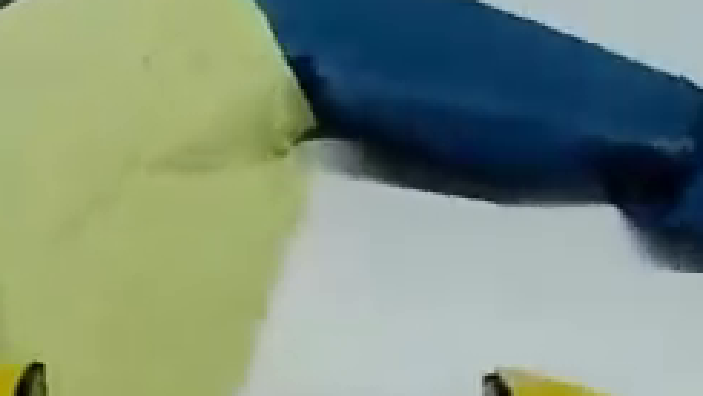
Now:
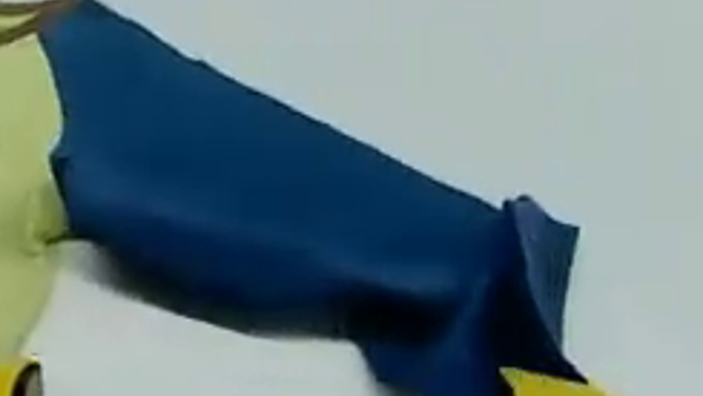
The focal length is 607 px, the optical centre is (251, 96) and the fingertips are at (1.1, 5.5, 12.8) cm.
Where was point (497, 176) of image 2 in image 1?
[686, 56]
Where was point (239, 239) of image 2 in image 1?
[494, 117]
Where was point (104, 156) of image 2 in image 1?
[336, 59]
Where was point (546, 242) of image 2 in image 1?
out of view
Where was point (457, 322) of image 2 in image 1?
[699, 179]
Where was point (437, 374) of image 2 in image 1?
[693, 224]
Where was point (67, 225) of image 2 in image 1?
[314, 122]
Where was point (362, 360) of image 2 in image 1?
[623, 217]
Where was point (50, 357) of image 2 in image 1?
[317, 249]
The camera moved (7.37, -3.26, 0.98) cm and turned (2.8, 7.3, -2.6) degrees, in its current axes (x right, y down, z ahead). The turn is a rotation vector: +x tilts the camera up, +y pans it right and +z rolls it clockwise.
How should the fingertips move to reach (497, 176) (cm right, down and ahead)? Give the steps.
Match in image 1: (686, 56)
Lens distortion: too large to triangulate
Estimated depth ≈ 26.4 cm
Right of the camera ≈ 11.4 cm
Down from the camera ≈ 3.7 cm
From the fingertips = (right, down, depth) − fingertips = (11.4, 3.7, 26.4) − (1.1, 5.5, 12.8) = (10.3, -1.8, 13.6) cm
Would the fingertips close on that exact spot? no
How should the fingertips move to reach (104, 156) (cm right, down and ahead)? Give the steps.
Match in image 1: (336, 59)
Lens distortion: small
Corrected for the turn = (336, 59) rotated by (-2.8, -7.3, 2.6) degrees = (259, 91)
Parallax in x = 259 − 104 = 155 px
Pixels from centre = 259 − 251 = 8 px
Depth = (focal length × move right − pixels from centre × move ahead) ÷ parallax = (607 × 7.37 − 8 × 0.98) ÷ 155 = (4473.59 − 7.84) ÷ 155 = 4465.75 ÷ 155 = 28.8 cm
Right of the camera = (x − centre x) × depth ÷ focal length = (104 − 251) × 28.8 ÷ 607 = -7.0 cm
Down from the camera = (y − centre y) × depth ÷ focal length = (156 − 96) × 28.8 ÷ 607 = 2.8 cm
From the fingertips = (right, down, depth) − fingertips = (-7.0, 2.8, 28.8) − (1.1, 5.5, 12.8) = (-8.1, -2.7, 16.0) cm
Would the fingertips close on that exact spot? no
